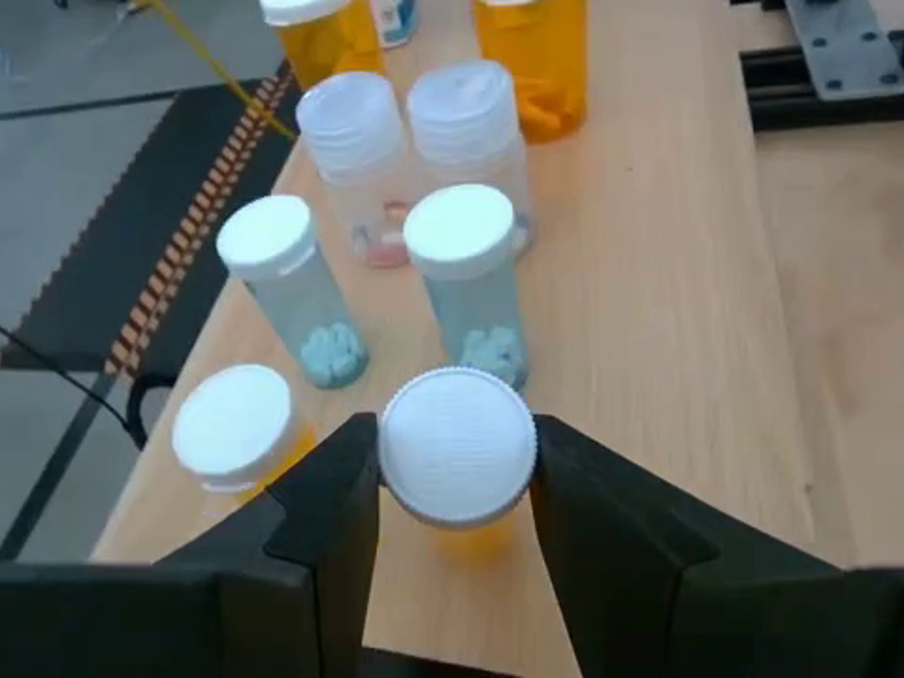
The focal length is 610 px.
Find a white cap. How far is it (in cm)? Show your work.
Position in the image: (456, 422)
Opposite edges: (457, 368), (457, 526)
Span in the image = 526 - 368 = 158 px
True span ≈ 2.5 cm
Depth = focal length × true span / span in the image = 610 × 2.5 / 158 = 9.7 cm
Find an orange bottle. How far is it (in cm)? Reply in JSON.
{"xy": [532, 31], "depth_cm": 21.4}
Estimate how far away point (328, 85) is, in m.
0.193
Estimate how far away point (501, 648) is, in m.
0.138
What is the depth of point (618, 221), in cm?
20.9
